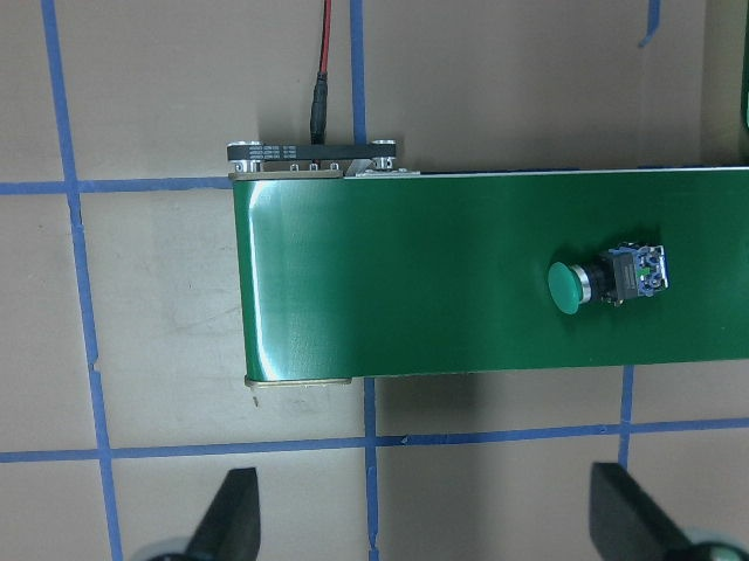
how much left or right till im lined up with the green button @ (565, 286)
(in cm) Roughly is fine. My estimate is 12 centimeters right.
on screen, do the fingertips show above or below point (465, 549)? The fingertips appear above point (465, 549) in the picture.
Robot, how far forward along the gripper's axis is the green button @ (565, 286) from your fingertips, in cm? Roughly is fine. Around 24 centimeters forward.
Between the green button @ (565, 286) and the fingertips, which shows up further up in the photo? In the photo, the green button @ (565, 286) appears further up.
